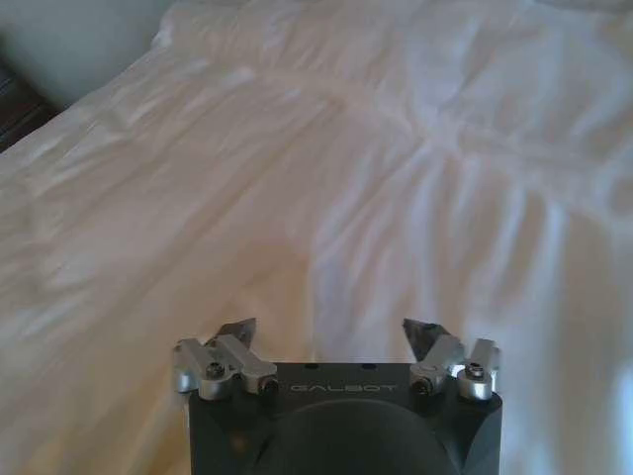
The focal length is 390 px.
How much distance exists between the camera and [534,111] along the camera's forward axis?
1.277 feet

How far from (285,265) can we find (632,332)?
0.296 m

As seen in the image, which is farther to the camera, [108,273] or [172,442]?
[108,273]

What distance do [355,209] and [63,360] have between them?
1.363 ft

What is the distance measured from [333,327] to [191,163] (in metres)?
0.422

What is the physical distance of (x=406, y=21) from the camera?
538 millimetres

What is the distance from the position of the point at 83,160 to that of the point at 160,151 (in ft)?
1.047

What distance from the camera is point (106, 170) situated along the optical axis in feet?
2.659

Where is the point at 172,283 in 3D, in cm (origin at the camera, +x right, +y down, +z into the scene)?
(-17.4, 5.4, 48.5)

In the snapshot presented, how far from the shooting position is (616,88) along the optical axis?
0.362 meters

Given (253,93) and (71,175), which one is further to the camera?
(71,175)

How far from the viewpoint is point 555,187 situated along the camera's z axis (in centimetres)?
33.7

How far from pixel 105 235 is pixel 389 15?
1.834 feet

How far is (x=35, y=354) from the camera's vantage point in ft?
1.715

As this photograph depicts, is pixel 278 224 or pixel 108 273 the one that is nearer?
pixel 278 224

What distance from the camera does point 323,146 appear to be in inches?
20.44

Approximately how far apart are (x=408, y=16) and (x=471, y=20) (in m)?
0.096

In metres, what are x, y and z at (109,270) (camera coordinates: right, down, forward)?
(-0.301, 0.045, 0.575)

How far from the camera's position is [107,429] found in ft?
1.280

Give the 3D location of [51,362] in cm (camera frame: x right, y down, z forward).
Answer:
(-33.6, 15.8, 49.7)

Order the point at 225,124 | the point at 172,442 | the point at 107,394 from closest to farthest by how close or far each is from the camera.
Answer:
1. the point at 172,442
2. the point at 107,394
3. the point at 225,124

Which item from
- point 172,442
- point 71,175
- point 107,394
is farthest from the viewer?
point 71,175

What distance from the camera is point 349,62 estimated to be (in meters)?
0.562
